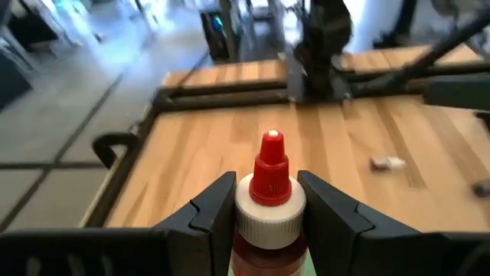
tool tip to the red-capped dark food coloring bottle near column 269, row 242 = 1 inch.
